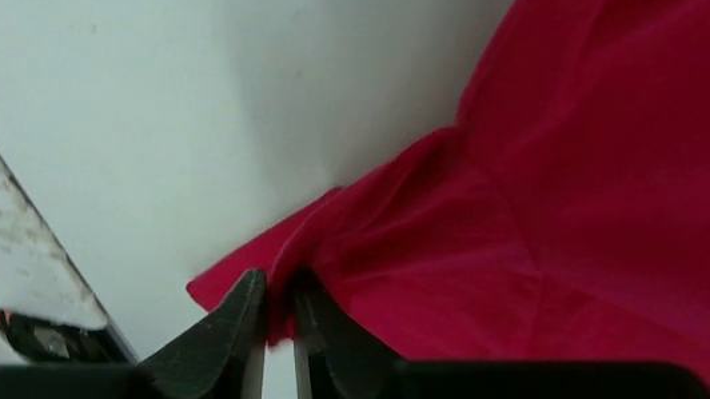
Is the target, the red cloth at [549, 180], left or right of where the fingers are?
right
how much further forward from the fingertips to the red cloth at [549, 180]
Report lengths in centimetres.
1.0 centimetres
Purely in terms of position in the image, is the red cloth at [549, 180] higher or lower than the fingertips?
higher
